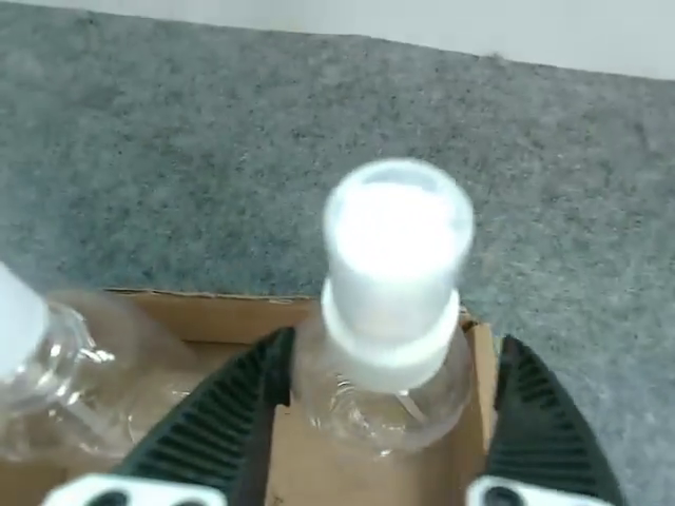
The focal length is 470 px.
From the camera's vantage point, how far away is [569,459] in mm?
83

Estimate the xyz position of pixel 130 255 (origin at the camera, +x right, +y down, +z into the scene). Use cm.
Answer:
(-10.0, 0.1, 21.6)

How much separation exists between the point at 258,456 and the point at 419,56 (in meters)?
0.233

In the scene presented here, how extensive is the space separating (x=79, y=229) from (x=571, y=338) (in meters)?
0.223

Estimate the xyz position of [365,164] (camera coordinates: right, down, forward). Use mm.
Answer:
(7, -44, 233)

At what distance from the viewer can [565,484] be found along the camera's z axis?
0.254 ft

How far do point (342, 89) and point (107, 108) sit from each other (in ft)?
0.409

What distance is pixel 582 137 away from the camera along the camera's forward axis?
9.32 inches

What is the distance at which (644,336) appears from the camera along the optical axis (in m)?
0.196

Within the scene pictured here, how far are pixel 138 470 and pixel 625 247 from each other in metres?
0.211

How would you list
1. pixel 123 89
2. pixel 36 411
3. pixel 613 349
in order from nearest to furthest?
1. pixel 36 411
2. pixel 613 349
3. pixel 123 89

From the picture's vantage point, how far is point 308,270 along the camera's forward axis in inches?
8.31

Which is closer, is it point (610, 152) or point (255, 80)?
point (610, 152)

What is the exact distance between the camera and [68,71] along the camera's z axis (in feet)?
0.865

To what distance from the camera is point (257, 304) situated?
6.54 inches

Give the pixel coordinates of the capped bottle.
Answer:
(380, 395)

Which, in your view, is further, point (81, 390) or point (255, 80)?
point (255, 80)

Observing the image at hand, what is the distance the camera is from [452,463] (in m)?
0.174
